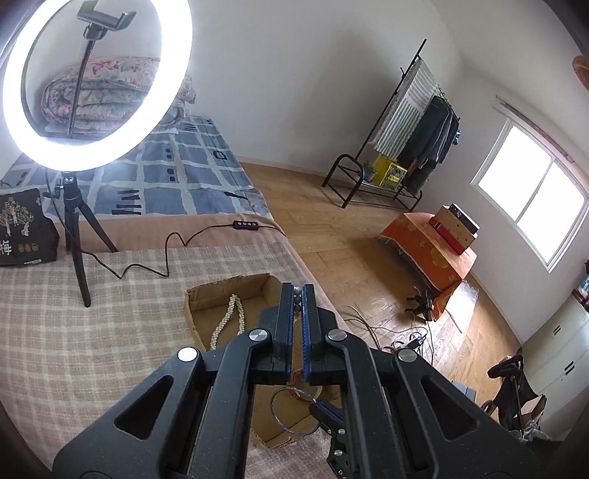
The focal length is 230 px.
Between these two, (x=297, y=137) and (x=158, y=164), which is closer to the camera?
(x=158, y=164)

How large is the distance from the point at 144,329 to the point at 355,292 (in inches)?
39.26

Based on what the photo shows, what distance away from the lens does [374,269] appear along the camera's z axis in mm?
1343

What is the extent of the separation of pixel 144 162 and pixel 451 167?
3341 millimetres

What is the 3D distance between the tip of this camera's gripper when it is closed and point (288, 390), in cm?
26.9

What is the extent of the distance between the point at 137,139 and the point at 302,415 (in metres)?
0.44

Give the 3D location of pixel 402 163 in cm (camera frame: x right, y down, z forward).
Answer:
(117.6, -75.5, 221.1)

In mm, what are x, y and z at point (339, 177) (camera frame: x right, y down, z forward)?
(461, -570, 2298)

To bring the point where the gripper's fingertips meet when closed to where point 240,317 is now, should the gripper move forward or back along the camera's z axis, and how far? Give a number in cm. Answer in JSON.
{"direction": "forward", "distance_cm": 23.1}

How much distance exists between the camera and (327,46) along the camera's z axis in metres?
1.26

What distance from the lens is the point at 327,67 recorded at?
140.5 centimetres

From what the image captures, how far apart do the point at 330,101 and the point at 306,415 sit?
1983 mm

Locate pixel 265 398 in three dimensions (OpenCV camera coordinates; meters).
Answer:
(-0.044, 0.248, 0.272)

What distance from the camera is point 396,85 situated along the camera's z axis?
1.79 meters

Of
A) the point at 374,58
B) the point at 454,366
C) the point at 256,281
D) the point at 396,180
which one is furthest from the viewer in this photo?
the point at 396,180

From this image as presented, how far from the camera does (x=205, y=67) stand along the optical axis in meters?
1.04

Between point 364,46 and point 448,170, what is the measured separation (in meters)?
2.08

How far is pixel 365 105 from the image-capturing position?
184.2 centimetres

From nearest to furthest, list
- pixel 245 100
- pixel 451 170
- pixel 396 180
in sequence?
pixel 245 100, pixel 396 180, pixel 451 170

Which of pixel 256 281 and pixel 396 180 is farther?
pixel 396 180

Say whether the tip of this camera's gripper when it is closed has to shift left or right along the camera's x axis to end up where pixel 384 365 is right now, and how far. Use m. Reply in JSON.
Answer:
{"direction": "right", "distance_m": 0.030}

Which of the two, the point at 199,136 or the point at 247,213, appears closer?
the point at 247,213

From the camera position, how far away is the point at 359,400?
0.144ft

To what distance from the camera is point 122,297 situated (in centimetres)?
28.6

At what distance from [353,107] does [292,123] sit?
0.63m

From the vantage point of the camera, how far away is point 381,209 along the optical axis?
7.699ft

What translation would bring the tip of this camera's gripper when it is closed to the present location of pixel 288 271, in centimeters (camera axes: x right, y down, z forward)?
(-1.6, 5.4, 38.6)
